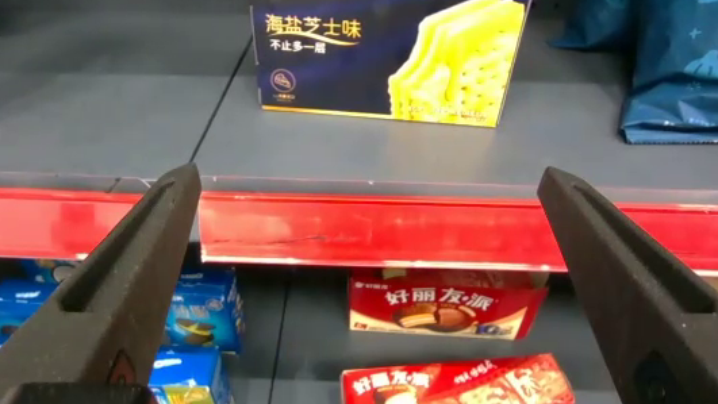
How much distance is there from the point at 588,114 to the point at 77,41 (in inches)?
17.94

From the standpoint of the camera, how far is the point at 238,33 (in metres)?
0.437

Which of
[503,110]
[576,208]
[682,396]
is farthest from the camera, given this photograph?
[503,110]

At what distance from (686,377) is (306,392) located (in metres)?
0.553

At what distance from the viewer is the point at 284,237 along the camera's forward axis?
25.5cm

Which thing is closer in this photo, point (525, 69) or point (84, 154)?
point (84, 154)

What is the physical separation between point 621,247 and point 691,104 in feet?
0.883

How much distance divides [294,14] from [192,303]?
1.288ft

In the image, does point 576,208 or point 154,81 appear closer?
point 576,208

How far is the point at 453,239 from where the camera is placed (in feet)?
0.855

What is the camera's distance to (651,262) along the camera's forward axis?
0.091m

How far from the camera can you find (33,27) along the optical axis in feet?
1.403

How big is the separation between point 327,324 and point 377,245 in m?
0.419

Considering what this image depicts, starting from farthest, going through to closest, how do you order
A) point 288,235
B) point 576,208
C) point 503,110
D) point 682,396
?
point 503,110 → point 288,235 → point 576,208 → point 682,396

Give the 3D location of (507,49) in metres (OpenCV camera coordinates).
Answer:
(0.104, -0.108, 0.312)

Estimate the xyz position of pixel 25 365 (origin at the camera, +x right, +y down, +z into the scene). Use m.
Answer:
(-0.049, 0.024, 0.063)

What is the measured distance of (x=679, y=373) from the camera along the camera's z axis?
0.074 m

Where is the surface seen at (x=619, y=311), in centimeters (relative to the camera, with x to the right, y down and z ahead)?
(5.3, 2.2, 9.2)

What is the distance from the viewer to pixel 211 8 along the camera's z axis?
48.1cm

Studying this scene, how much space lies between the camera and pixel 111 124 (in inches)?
11.55

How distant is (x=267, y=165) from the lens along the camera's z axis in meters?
0.267

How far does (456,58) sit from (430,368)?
34.9cm
